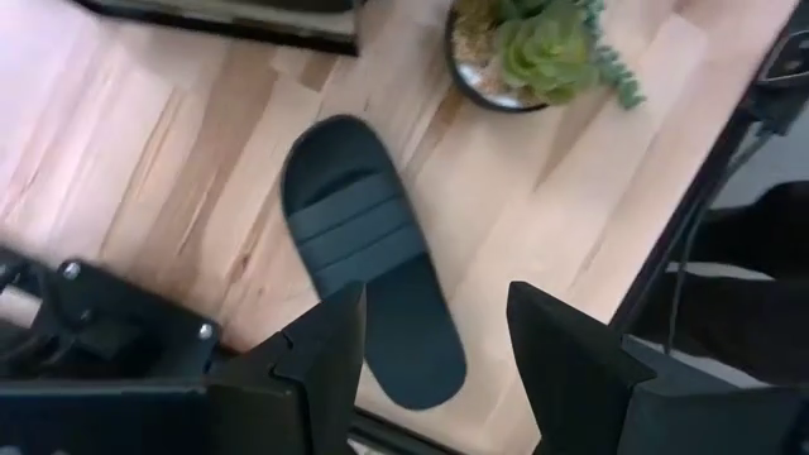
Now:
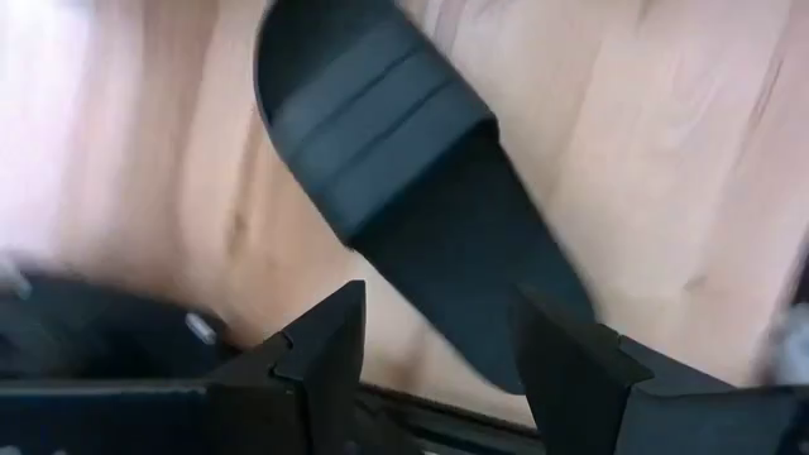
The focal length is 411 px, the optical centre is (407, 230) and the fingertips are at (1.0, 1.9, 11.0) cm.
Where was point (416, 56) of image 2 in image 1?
[393, 200]
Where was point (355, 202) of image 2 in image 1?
[336, 282]
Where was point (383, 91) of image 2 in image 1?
[368, 217]
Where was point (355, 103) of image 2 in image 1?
[348, 219]
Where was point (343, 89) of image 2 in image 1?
[342, 209]
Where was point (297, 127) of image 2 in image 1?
[307, 224]
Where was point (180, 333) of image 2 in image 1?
[187, 329]
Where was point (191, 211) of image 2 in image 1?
[211, 244]
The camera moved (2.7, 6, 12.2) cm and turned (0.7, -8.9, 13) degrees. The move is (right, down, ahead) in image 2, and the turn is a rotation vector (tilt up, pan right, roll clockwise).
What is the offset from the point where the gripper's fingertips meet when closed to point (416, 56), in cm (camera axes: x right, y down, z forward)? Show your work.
In image 1: (393, 200)
Lens distortion: small
With the camera's turn undone = (393, 200) rotated by (-0.7, 8.9, -13) degrees = (451, 202)
Shift in y = 202 - 56 = 146 px
Pixels from centre = 202 - 230 = -28 px
Depth = (focal length × move down - pixels from centre × move ahead) / shift = (411 × 6 - (-28) × 12.2) / 146 = (2466 - (-341.6)) / 146 = 2807.6 / 146 = 19.2 cm
Right of the camera = (x - centre x) × depth / focal length = (416 - 407) × 19.2 / 411 = 0.4 cm
Down from the camera = (y - centre y) × depth / focal length = (56 - 230) × 19.2 / 411 = -8.1 cm
Offset = (right, down, depth) - fingertips = (0.4, -8.1, 19.2) - (1.0, 1.9, 11.0) = (-0.6, -10.0, 8.2) cm
Would closing now pinch that exact spot? no
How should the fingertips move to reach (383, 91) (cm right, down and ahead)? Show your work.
In image 1: (368, 217)
Lens distortion: small
With the camera's turn undone = (368, 217) rotated by (-0.7, 8.9, -13) degrees = (430, 224)
Shift in y = 224 - 91 = 133 px
Pixels from centre = 224 - 230 = -6 px
Depth = (focal length × move down - pixels from centre × move ahead) / shift = (411 × 6 - (-6) × 12.2) / 133 = (2466 - (-73.2)) / 133 = 2539.2 / 133 = 19.1 cm
Right of the camera = (x - centre x) × depth / focal length = (383 - 407) × 19.1 / 411 = -1.1 cm
Down from the camera = (y - centre y) × depth / focal length = (91 - 230) × 19.1 / 411 = -6.5 cm
Offset = (right, down, depth) - fingertips = (-1.1, -6.5, 19.1) - (1.0, 1.9, 11.0) = (-2.1, -8.4, 8.1) cm
Would closing now pinch that exact spot? no
